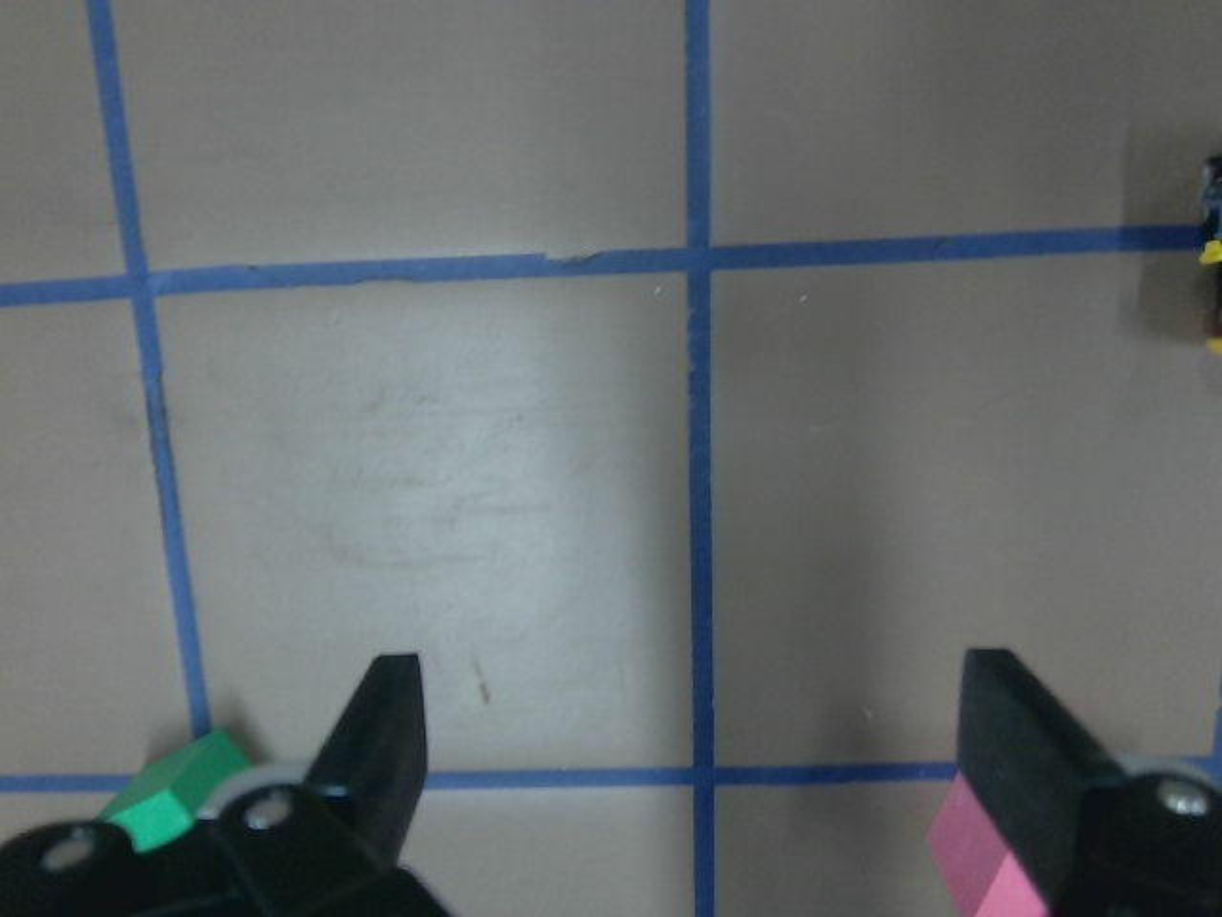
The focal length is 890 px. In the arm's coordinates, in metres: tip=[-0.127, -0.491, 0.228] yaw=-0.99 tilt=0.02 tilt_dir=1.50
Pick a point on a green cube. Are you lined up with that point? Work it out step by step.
Green cube: pixel (155, 807)
Going straight down, the gripper lands at: (673, 440)
Gap right in the picture: about -0.221 m
Gap up in the picture: about -0.148 m
Picture right, in the arm's axes = (cos(yaw), sin(yaw)) = (cos(-0.99), sin(-0.99)) = (0.549, -0.836)
Picture up, in the arm's axes = (-sin(yaw), cos(yaw)) = (0.836, 0.549)
Move = gap right * picture right + gap up * picture up = -0.221 * (0.549, -0.836) + (-0.148) * (0.836, 0.549) = (-0.245, 0.104) m
New position = tip + move = (-0.127, -0.491) + (-0.245, 0.104) = (-0.372, -0.387) m
Length of the move = sqrt((-0.245)^2 + 0.104^2) = 0.266 m
Lined up (within 0.02 m)? 0.266 >= 0.02, so no
